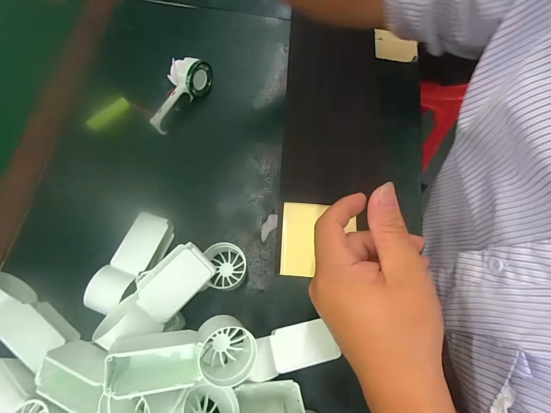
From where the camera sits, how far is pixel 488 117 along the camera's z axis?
0.788 feet

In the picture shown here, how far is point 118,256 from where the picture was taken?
273mm

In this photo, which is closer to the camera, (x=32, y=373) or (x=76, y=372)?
(x=76, y=372)

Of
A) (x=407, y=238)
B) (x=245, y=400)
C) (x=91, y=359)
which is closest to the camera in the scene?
(x=407, y=238)

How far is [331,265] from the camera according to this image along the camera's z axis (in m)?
0.193

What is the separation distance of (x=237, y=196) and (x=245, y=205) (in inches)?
0.55

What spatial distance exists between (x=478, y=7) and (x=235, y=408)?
0.350 meters

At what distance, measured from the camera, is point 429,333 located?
0.175 m

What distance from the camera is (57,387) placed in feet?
0.706

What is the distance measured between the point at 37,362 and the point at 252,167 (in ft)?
0.828

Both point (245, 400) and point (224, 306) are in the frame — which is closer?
point (245, 400)

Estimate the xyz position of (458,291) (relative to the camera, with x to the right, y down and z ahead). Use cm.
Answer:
(14.4, 6.7, 24.4)

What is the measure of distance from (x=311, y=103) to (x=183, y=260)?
25.3 centimetres

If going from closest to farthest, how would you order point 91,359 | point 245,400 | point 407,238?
point 407,238 → point 91,359 → point 245,400

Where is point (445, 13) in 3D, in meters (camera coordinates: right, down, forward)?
(0.142, -0.161, 0.258)

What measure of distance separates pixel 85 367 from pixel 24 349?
0.080 meters

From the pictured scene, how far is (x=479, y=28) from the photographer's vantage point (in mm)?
248

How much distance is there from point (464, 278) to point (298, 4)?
277mm

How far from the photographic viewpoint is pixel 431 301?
0.180 m

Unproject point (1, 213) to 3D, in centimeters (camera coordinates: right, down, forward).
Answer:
(-27.2, 0.6, 30.8)

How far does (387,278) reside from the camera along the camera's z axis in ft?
0.611

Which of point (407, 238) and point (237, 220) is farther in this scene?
point (237, 220)

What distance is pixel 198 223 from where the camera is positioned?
0.314 metres
